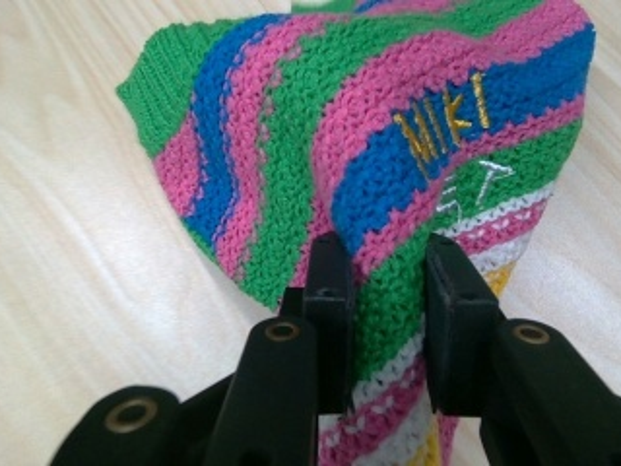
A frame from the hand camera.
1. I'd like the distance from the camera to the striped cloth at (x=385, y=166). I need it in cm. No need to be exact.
8
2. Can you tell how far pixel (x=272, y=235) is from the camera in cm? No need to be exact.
12
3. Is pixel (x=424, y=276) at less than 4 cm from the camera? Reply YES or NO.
NO
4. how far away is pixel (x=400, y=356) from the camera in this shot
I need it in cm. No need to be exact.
8
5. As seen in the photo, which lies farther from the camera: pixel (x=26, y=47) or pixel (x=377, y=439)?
pixel (x=26, y=47)
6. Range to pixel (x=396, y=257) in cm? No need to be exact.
8
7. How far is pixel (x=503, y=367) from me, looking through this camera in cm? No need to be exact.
6
